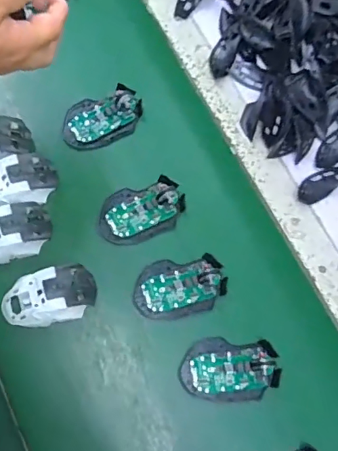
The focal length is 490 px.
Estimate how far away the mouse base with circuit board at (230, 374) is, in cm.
58.2
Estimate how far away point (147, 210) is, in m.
0.631
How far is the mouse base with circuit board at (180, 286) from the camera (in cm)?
60.7
